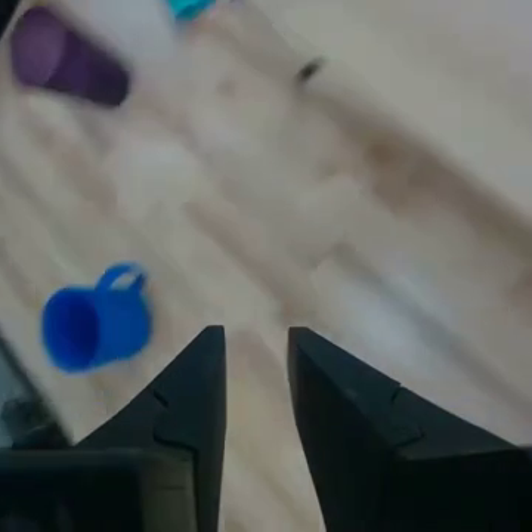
Moving the bright blue handled mug away from the photo's centre by pushing: which side is the pusher on, left or right?
Answer: right
The purple tumbler would end up on which side, right or left, if the picture were turned through 360°?
Answer: left
